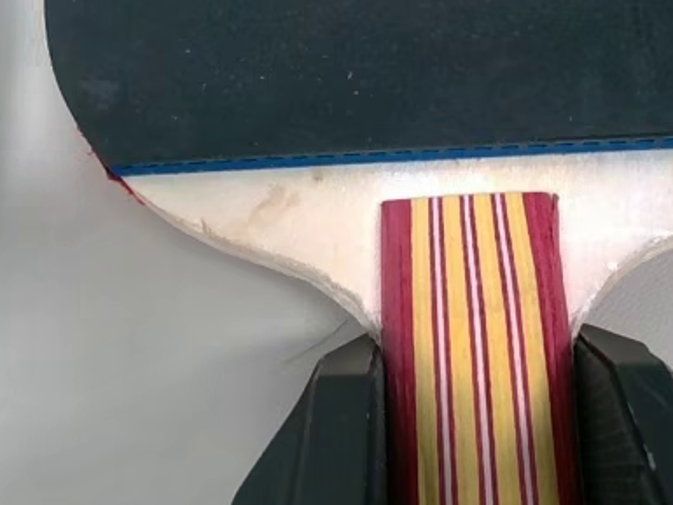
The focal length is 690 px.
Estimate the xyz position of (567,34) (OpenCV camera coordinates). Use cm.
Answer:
(3.5, -3.4, 10.4)

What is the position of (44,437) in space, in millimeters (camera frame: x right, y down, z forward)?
(-45, 29, 110)

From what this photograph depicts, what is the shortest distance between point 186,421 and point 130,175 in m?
0.038

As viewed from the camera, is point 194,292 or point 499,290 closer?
point 499,290

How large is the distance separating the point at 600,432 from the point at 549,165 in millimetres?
41

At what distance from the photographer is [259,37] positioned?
0.110 meters

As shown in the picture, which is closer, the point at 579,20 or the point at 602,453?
the point at 602,453

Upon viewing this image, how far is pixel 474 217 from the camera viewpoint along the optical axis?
0.302 ft

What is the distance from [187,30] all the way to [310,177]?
32 mm

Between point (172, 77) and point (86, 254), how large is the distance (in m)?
0.035

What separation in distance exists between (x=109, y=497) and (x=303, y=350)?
0.120 ft

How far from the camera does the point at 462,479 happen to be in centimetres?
7.6

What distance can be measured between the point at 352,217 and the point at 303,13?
0.036 m

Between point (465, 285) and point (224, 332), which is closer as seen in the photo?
point (465, 285)

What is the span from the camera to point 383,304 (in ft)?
0.292

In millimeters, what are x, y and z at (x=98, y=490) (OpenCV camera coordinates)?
(-36, 36, 106)

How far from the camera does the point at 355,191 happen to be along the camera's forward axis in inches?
3.90

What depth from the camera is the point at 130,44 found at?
111mm

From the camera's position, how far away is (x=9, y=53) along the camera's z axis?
0.140 m

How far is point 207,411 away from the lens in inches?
4.29

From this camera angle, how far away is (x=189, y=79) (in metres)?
0.108
